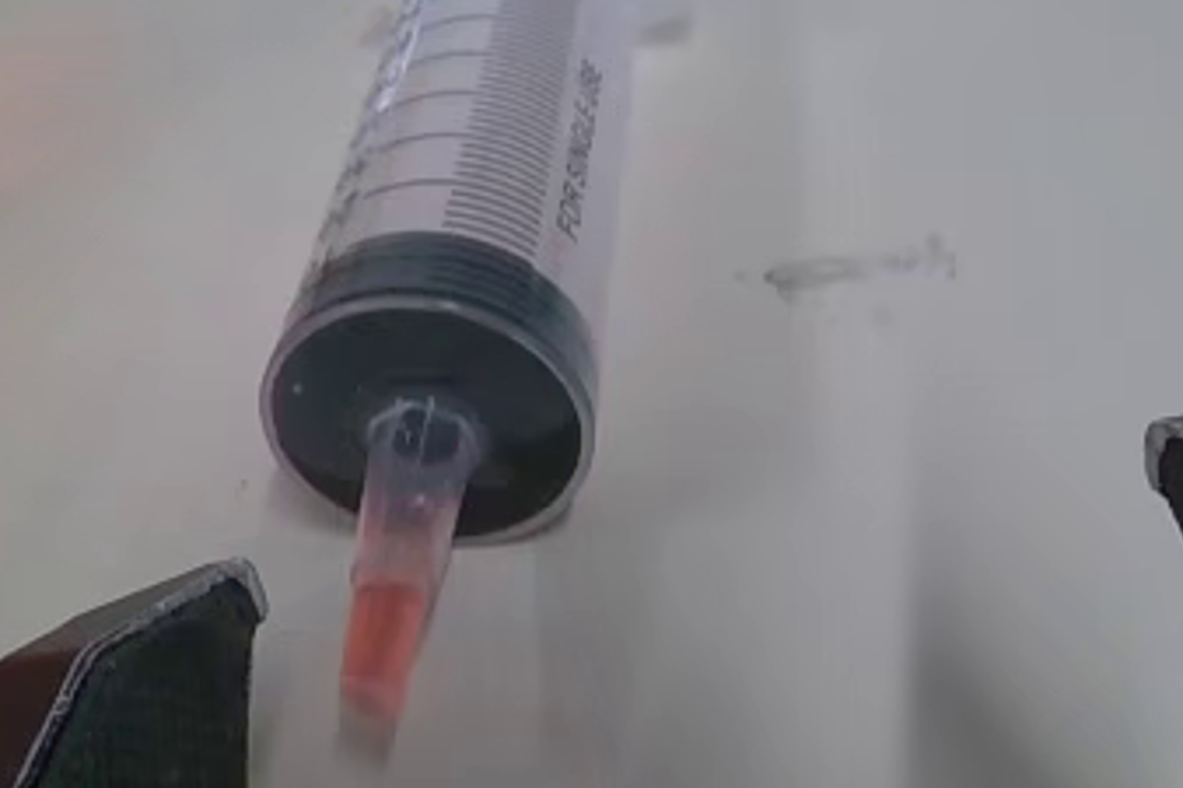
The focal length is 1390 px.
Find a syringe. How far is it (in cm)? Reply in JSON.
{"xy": [428, 394], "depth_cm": 13.3}
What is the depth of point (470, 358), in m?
0.130
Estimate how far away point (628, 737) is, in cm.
12.4
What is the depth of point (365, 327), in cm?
12.9
